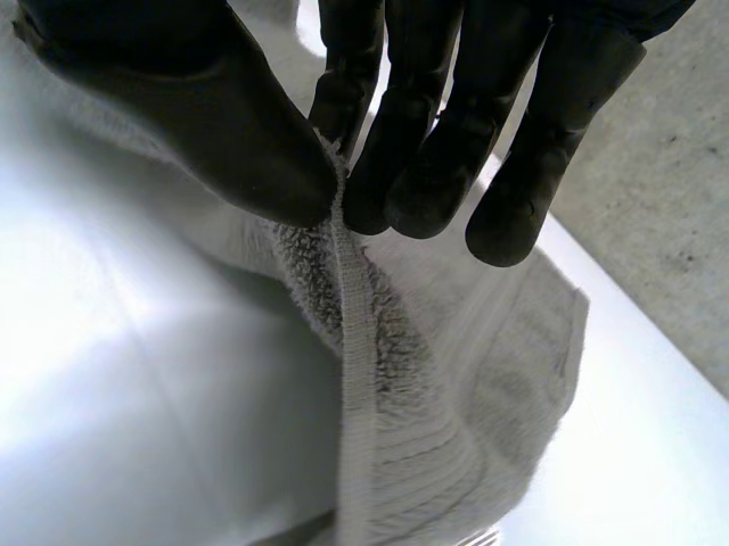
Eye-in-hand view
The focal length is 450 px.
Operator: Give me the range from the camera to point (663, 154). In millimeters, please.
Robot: Depth: 501 millimeters.
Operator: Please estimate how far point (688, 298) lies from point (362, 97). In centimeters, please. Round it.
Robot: It comes to 52 centimeters.
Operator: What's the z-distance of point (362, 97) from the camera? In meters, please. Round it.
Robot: Estimated at 0.15 meters.
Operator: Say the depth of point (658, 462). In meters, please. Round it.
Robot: Approximately 0.35 meters.
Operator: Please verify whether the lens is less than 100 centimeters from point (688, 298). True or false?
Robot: True.
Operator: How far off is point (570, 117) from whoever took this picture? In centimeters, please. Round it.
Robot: It's roughly 11 centimeters from the lens.
